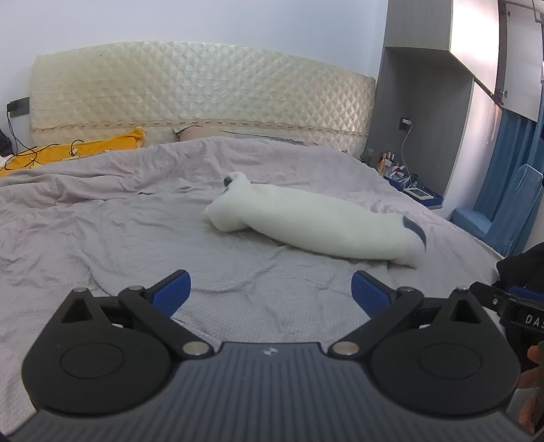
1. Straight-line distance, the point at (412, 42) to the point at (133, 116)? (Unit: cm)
152.1cm
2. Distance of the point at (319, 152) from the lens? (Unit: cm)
101.3cm
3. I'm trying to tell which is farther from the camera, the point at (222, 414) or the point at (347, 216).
the point at (347, 216)
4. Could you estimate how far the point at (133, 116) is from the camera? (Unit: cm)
94.4cm
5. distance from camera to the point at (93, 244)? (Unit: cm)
44.6cm
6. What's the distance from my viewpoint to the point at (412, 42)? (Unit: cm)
105.1cm
